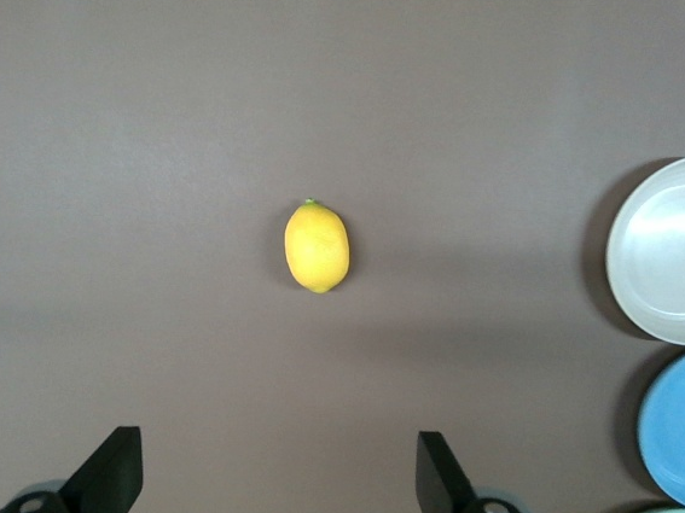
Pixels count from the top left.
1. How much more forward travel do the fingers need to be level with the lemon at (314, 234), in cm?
28.9 centimetres
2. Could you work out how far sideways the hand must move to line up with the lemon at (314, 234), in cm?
Right 1.5 centimetres
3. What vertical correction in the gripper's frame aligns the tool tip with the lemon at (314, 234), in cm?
Up 7.7 centimetres
